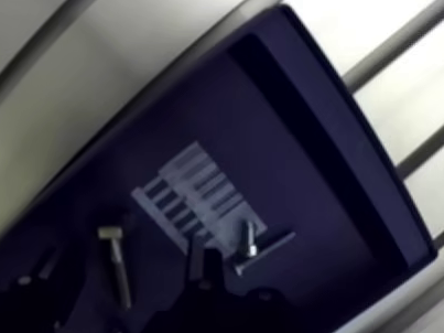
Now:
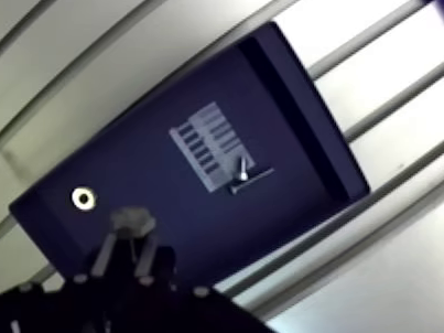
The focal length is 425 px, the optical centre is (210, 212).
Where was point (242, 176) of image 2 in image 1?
[251, 251]
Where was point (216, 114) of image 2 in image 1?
[201, 160]
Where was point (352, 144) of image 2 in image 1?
[407, 183]
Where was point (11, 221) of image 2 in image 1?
out of view
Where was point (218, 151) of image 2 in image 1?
[210, 215]
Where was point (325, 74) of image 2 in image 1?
[365, 82]
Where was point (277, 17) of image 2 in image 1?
out of view
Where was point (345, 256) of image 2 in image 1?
[392, 326]
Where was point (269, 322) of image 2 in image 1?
out of view
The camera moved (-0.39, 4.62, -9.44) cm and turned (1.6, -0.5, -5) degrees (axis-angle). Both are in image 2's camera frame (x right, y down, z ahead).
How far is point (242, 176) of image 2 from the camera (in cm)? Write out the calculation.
Match in image 1: (251, 251)
Lens distortion: small
With the camera's turn undone = (251, 251) rotated by (-1.6, 0.5, 5) degrees = (251, 267)
Shift in y = 267 - 176 = 91 px
Pixels from centre = 267 - 212 = 55 px
Depth = (focal length × move down - pixels from centre × move ahead) / shift = (425 × 4.62 - 55 × (-9.44)) / 91 = (1963.5 - (-519.2)) / 91 = 2482.7 / 91 = 27.3 cm
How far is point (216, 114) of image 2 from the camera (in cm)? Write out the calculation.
Match in image 1: (201, 160)
Lens distortion: small
With the camera's turn undone = (201, 160) rotated by (-1.6, 0.5, 5) degrees = (209, 172)
Shift in y = 172 - 114 = 58 px
Pixels from centre = 172 - 212 = -40 px
Depth = (focal length × move down - pixels from centre × move ahead) / shift = (425 × 4.62 - (-40) × (-9.44)) / 58 = (1963.5 - 377.6) / 58 = 1585.9 / 58 = 27.3 cm
